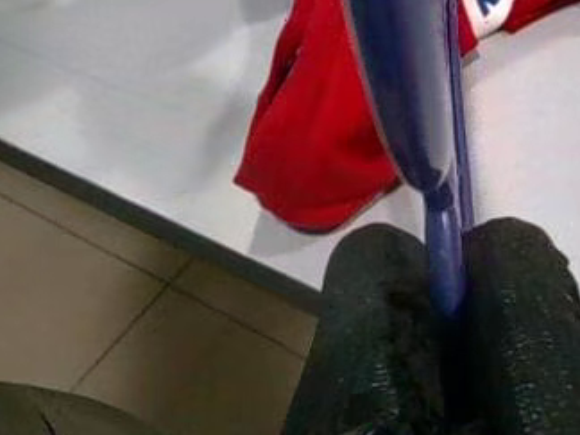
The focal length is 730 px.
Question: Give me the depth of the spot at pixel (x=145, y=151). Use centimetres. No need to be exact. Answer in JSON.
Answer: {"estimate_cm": 27}

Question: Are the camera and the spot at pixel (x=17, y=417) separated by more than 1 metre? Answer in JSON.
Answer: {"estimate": false}

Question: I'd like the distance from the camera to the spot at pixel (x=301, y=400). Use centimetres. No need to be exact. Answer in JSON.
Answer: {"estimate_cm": 7}

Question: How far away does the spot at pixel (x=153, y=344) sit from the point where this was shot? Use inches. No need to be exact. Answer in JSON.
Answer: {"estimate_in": 40}

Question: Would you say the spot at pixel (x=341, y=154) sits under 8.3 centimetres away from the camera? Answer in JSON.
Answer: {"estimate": false}

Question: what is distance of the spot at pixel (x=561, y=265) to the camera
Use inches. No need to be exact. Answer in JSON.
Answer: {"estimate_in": 3}

